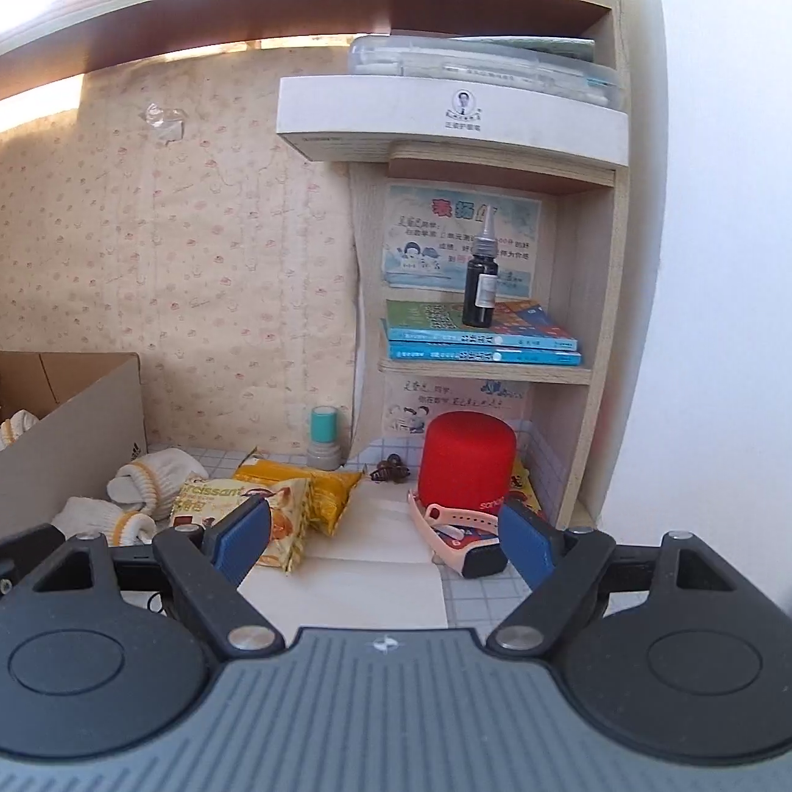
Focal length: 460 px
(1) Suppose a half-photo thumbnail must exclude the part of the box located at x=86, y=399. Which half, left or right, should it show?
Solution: Right.
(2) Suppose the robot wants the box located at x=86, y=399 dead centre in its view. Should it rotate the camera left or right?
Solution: Left.
